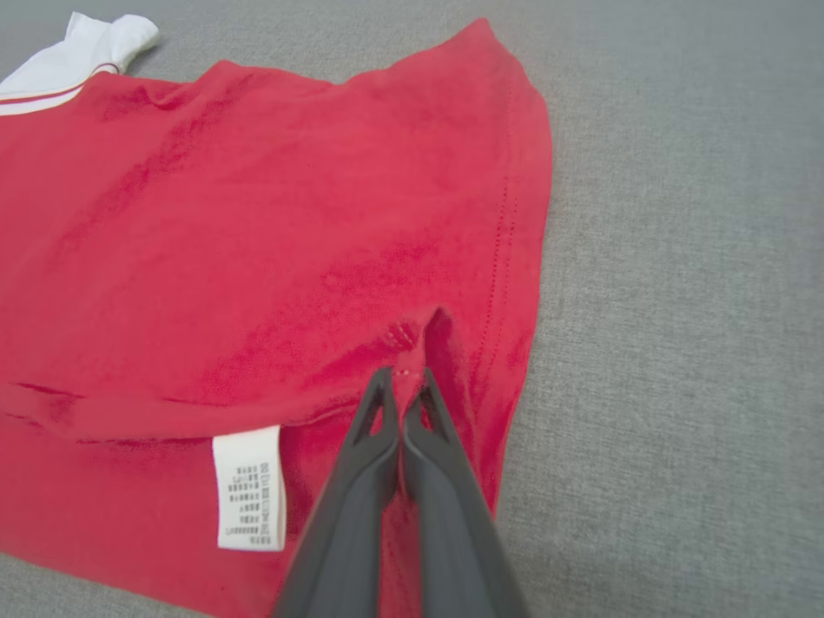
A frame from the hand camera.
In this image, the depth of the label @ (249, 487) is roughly 11.9 centimeters.
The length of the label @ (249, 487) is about 3.2 centimeters.
